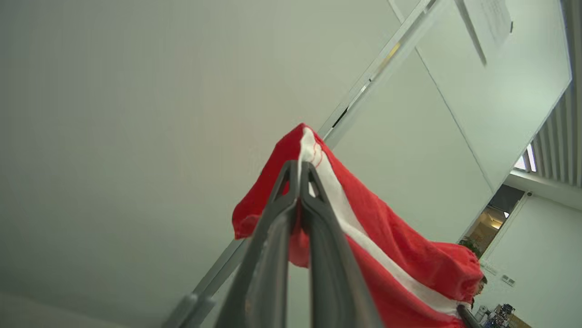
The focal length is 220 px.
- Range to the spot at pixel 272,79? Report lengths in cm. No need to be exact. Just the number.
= 48
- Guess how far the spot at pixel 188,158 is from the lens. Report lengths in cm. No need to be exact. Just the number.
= 45
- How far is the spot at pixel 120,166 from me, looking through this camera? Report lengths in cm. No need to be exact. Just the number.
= 41
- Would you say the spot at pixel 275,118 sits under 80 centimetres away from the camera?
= Yes
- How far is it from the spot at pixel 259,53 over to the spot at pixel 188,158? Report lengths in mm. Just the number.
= 256
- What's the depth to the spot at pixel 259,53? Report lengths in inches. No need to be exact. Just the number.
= 18
